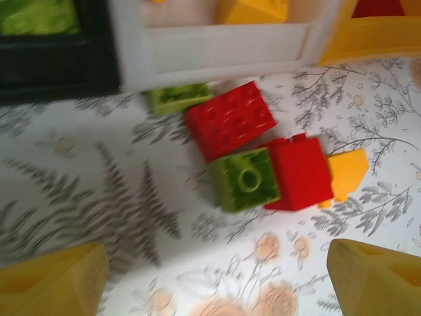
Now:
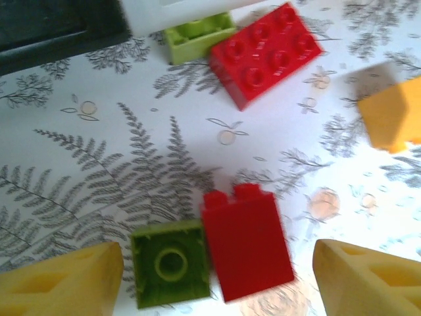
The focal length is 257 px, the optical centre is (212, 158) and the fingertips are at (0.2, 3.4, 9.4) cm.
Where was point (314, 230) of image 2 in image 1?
[257, 270]
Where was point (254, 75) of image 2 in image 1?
[223, 136]
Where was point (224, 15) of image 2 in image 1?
[203, 85]
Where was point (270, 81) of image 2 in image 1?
[234, 143]
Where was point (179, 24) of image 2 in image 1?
[166, 87]
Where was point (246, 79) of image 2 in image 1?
[216, 139]
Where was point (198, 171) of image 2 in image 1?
[163, 213]
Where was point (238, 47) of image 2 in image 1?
[212, 112]
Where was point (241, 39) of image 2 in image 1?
[215, 106]
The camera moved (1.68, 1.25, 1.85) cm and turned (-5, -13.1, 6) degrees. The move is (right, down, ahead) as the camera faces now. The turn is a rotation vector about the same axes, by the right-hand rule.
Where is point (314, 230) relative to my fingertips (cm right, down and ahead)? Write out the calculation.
Same point in image 1: (257, 270)
Lens distortion: small, but the point shifts too little to triangulate reliably
Depth ≈ 13.9 cm
Right of the camera = (x - centre x) × depth / focal length = (314 - 212) × 13.9 / 257 = 5.5 cm
Down from the camera = (y - centre y) × depth / focal length = (230 - 158) × 13.9 / 257 = 3.9 cm
Offset = (right, down, depth) - fingertips = (5.5, 3.9, 13.9) - (0.2, 3.4, 9.4) = (5.3, 0.5, 4.5) cm
Would the fingertips close on that exact spot? no
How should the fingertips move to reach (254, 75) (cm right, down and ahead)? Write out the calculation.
Same point in image 1: (223, 136)
Lens distortion: small
With the camera's turn undone = (223, 136) rotated by (5, 13.1, -6) degrees = (280, 108)
Disparity in y = 108 - 75 = 33 px
Pixels from centre = 108 - 158 = -50 px
Depth = (focal length × move down - pixels from centre × move ahead) / disparity = (257 × 1.25 - (-50) × 1.85) / 33 = (321.25 - (-92.5)) / 33 = 413.75 / 33 = 12.5 cm
Right of the camera = (x - centre x) × depth / focal length = (254 - 212) × 12.5 / 257 = 2.0 cm
Down from the camera = (y - centre y) × depth / focal length = (75 - 158) × 12.5 / 257 = -4.0 cm
Offset = (right, down, depth) - fingertips = (2.0, -4.0, 12.5) - (0.2, 3.4, 9.4) = (1.8, -7.4, 3.1) cm
Would the fingertips close on that exact spot? no
